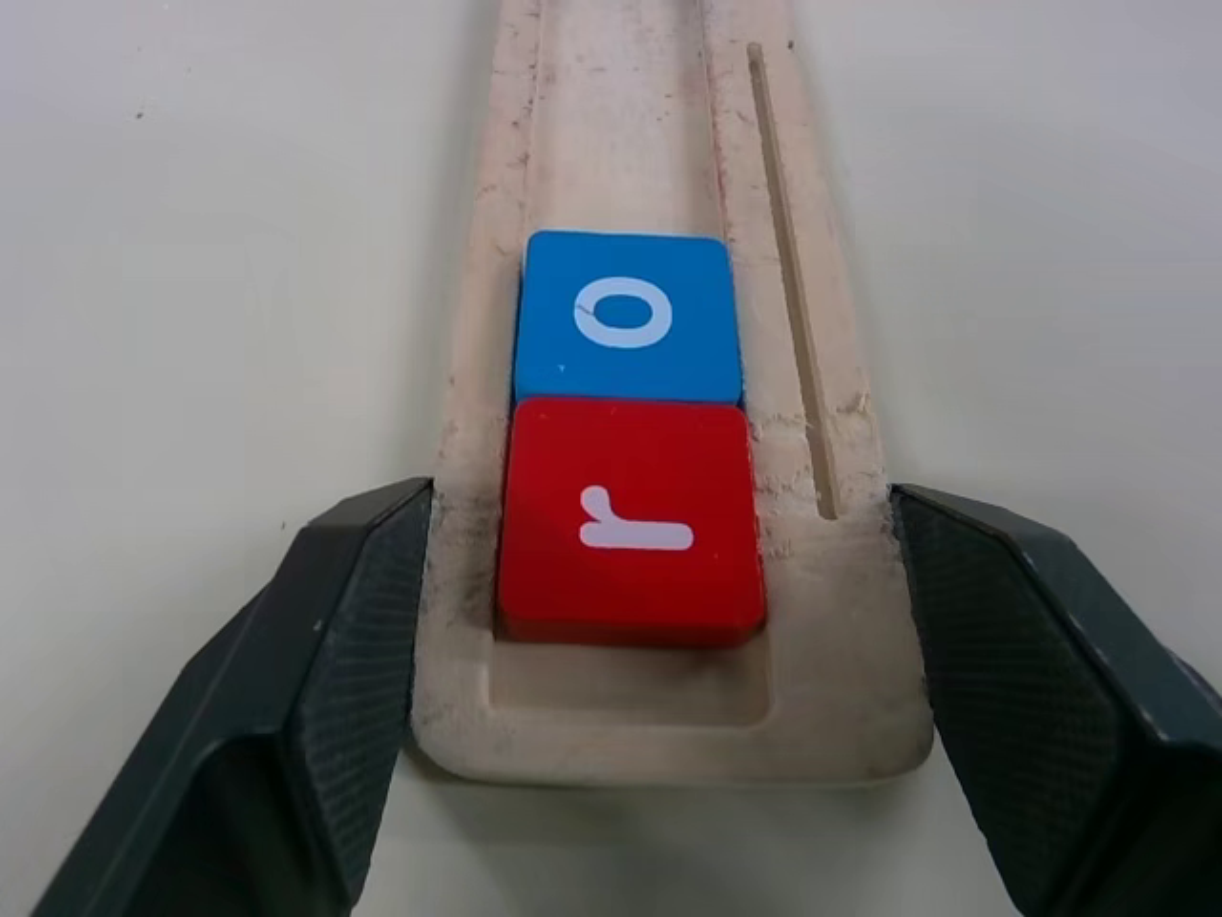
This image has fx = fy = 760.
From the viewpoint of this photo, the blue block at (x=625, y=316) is ten centimetres away.
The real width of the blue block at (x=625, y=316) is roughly three centimetres.
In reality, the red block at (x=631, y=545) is three centimetres wide.
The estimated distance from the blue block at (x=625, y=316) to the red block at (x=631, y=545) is three centimetres.
